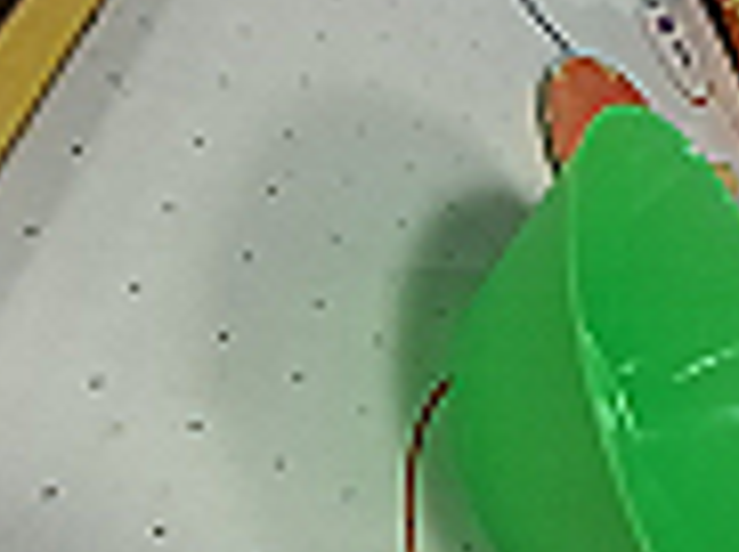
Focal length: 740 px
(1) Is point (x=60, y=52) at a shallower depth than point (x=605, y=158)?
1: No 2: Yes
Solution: 2
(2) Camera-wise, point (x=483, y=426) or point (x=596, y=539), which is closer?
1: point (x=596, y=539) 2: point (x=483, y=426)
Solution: 1
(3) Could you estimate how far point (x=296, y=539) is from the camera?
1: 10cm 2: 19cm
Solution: 2
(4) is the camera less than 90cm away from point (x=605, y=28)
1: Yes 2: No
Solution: 1
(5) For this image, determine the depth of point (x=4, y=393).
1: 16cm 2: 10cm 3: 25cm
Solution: 1
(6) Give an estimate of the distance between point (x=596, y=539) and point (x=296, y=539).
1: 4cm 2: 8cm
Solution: 2
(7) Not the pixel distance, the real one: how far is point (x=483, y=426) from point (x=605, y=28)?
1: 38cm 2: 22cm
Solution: 1
